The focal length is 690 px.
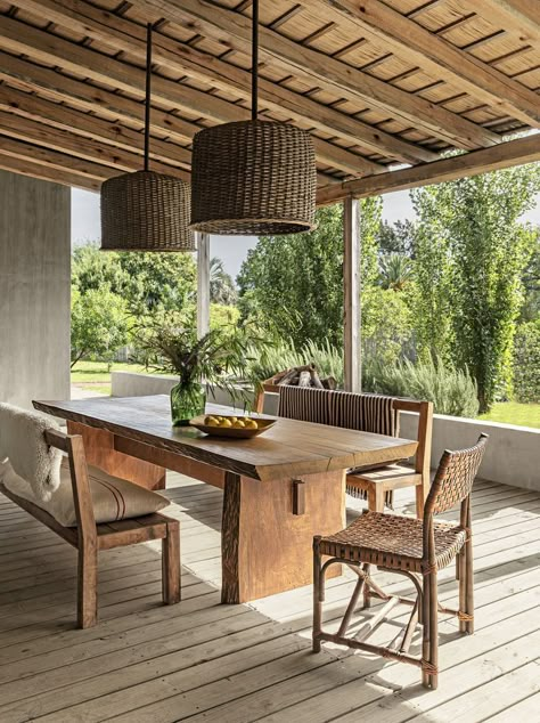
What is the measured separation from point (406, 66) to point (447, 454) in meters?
2.90

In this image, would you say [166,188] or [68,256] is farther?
[68,256]

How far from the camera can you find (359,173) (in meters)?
5.71

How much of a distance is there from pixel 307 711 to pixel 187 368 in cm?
179

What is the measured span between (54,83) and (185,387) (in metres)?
2.85

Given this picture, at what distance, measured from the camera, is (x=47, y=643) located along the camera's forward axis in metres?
2.55

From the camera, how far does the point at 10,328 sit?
7672 mm

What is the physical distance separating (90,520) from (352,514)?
6.76 feet

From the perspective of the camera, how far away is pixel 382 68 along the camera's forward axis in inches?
165

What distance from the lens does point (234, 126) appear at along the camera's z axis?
257cm

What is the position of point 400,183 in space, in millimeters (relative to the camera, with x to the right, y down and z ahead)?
(1017, -1389, 5410)

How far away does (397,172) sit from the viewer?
5438 mm

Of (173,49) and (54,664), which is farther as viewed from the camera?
(173,49)

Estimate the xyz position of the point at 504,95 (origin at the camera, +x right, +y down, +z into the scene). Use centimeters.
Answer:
(135, -153, 399)

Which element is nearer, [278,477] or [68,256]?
[278,477]

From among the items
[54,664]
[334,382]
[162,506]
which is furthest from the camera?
[334,382]

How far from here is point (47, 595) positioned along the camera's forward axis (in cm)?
301

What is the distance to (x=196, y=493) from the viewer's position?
16.2 feet

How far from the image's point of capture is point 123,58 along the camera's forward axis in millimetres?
4625

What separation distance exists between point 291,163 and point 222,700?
6.10ft

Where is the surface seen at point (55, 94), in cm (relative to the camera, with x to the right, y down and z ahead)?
(-157, -195, 507)

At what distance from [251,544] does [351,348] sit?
316 cm

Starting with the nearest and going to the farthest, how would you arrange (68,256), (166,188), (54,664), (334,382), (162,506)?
(54,664) → (162,506) → (166,188) → (334,382) → (68,256)
